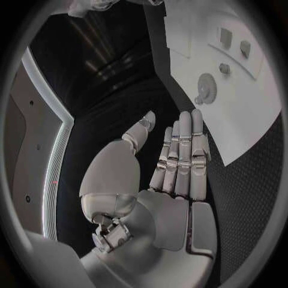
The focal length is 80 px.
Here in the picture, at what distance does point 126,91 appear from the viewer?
4.012ft

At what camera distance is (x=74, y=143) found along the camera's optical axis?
104.4 cm

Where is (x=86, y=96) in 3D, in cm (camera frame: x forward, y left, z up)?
(114.4, 105.5, 68.0)

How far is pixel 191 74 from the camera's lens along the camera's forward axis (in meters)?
0.195

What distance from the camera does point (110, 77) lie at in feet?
3.358

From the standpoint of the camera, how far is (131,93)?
1.154 m

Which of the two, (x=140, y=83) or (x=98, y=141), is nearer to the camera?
(x=98, y=141)

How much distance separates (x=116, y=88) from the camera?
120.3 centimetres

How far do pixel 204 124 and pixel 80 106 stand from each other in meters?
1.873

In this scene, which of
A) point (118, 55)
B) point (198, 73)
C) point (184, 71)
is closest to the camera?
point (198, 73)

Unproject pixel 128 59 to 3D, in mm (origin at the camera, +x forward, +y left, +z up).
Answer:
(882, 235, 943)

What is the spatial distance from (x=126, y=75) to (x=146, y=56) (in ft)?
1.244

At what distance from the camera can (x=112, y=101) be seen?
120.2 centimetres

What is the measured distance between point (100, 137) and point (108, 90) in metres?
0.708

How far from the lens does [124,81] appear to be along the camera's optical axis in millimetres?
1148

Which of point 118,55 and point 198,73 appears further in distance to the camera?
point 118,55

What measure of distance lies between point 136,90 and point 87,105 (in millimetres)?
982
